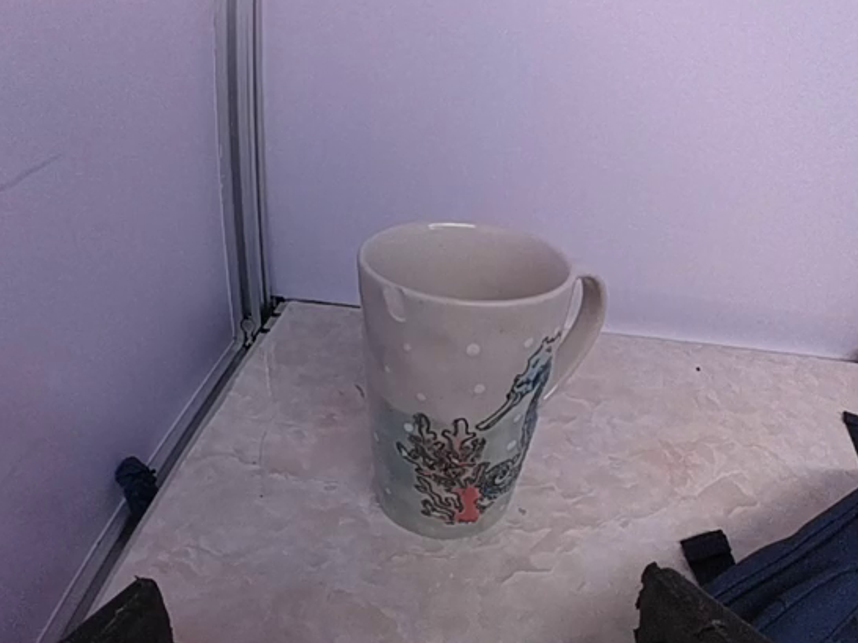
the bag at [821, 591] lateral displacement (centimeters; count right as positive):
+16.3
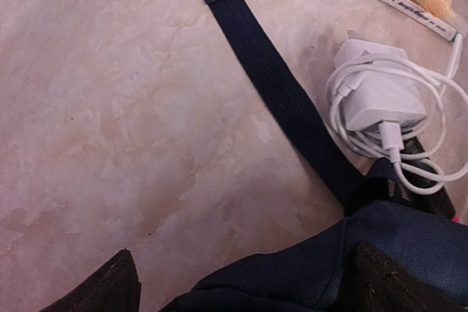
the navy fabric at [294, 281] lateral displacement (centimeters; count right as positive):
+1.6
